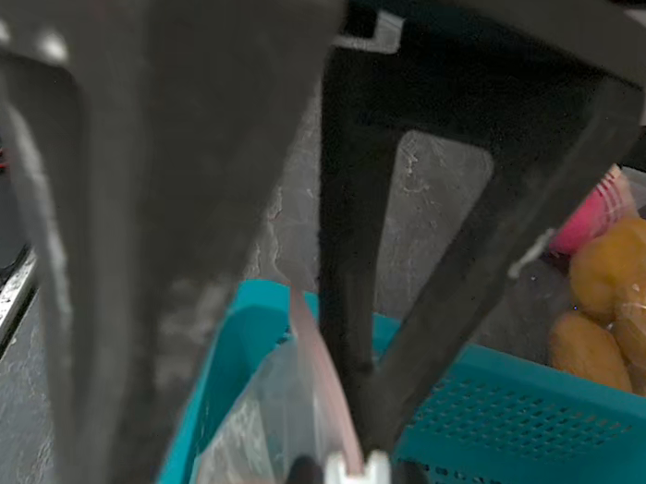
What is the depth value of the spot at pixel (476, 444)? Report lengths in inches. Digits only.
18.0
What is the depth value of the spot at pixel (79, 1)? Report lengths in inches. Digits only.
2.0
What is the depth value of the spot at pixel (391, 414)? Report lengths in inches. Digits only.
4.0
